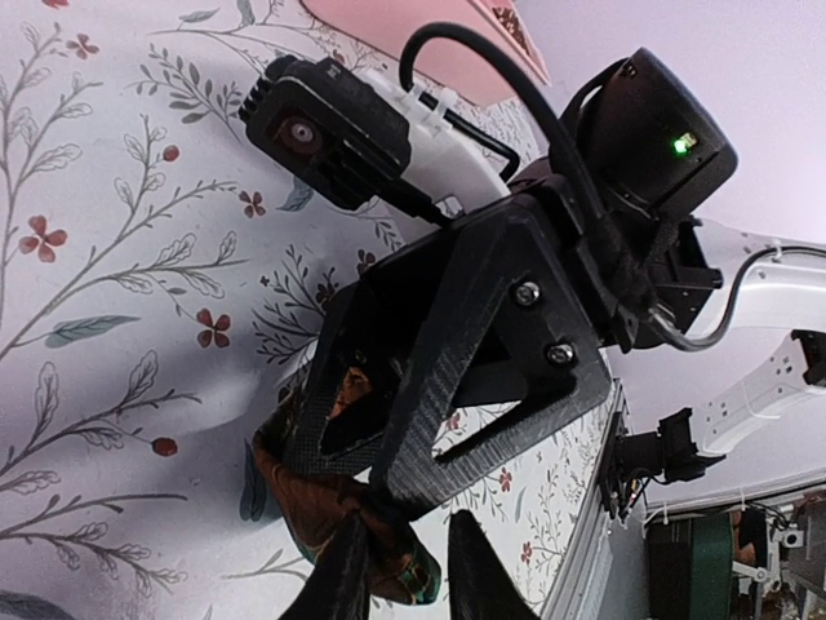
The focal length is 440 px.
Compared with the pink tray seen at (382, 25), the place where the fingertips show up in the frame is lower.
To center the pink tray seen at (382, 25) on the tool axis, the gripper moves 2 cm left and 15 cm up.
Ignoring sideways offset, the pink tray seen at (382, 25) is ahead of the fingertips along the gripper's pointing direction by 24 cm.
